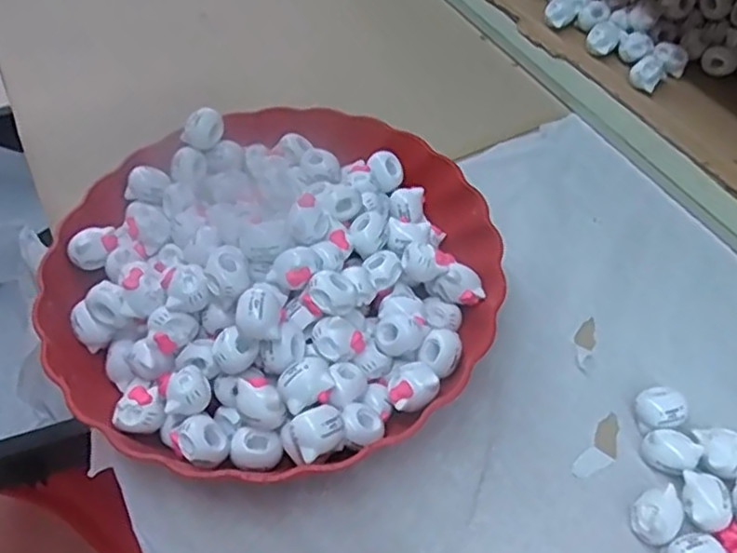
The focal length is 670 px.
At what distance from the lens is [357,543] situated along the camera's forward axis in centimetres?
31.4

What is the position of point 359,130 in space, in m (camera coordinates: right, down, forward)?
(-0.006, -0.093, 0.427)

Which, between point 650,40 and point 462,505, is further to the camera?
point 650,40

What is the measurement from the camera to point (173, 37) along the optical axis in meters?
0.742

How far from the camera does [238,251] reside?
34.7 centimetres

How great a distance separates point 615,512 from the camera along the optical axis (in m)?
0.324

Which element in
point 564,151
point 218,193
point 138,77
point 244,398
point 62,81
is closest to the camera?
point 244,398

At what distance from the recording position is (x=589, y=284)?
40.5 centimetres

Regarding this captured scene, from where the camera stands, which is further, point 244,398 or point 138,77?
point 138,77

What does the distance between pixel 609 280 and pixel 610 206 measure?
0.064 metres

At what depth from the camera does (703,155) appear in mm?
455

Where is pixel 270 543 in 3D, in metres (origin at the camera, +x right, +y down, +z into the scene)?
(-0.046, 0.124, 0.312)

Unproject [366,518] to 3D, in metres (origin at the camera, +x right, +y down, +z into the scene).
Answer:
(-0.001, 0.115, 0.320)

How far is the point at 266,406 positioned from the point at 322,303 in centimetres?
5.5

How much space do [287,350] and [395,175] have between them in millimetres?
152

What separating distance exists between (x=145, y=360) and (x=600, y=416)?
0.774ft

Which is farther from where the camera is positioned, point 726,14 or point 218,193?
point 726,14

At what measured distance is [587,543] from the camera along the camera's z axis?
31.5cm

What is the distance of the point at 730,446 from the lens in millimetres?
325

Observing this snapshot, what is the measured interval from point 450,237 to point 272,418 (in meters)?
0.162

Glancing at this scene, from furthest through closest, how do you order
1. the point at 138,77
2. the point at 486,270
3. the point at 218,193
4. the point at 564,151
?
the point at 138,77, the point at 564,151, the point at 218,193, the point at 486,270

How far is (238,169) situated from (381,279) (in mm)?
128

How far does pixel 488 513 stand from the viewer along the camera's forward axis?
32.2 cm
